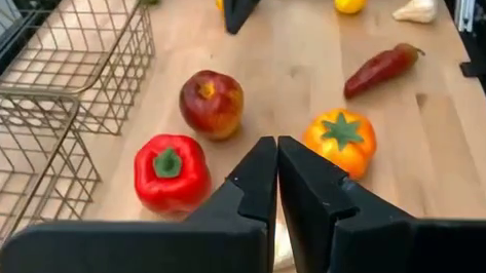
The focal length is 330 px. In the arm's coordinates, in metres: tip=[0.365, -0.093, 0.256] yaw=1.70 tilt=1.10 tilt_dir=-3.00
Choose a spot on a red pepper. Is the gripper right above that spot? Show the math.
Red pepper: pixel (173, 177)
Spot straight below the gripper: below the image
Offset right in the image: about -0.083 m
Offset up in the image: about 0.101 m
Image right, in the arm's axes = (cos(yaw), sin(yaw)) = (cos(1.70), sin(1.70)) = (-0.129, 0.992)
Image up, in the arm's axes = (-sin(yaw), cos(yaw)) = (-0.992, -0.129)
Move = offset right * image right + offset up * image up = -0.083 * (-0.129, 0.992) + 0.101 * (-0.992, -0.129) = (-0.089, -0.095) m
Goal = tip + move = (0.365, -0.093) + (-0.089, -0.095) = (0.276, -0.188) m
Length of the move = sqrt((-0.089)^2 + (-0.095)^2) = 0.130 m
Lined up (within 0.02 m)? 0.130 >= 0.02, so no
